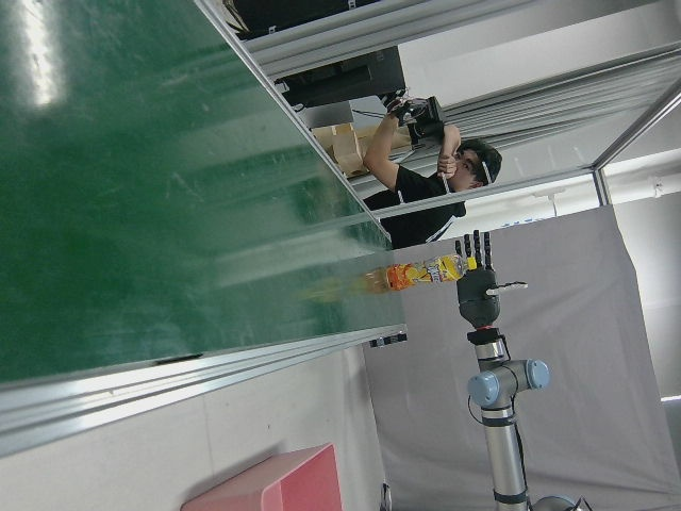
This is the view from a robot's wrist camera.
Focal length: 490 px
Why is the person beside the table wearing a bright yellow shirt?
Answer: The person's shirt is black, not yellow.
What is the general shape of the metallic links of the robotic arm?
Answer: They are cylindrical.
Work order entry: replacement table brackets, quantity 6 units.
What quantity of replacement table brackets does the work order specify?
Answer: The work order specifies 6 units.
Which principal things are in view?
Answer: A green table, a bottle, a robotic arm and hand, a person, a pink container and grey curtains.
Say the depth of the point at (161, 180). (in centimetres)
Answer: 24 cm or so.
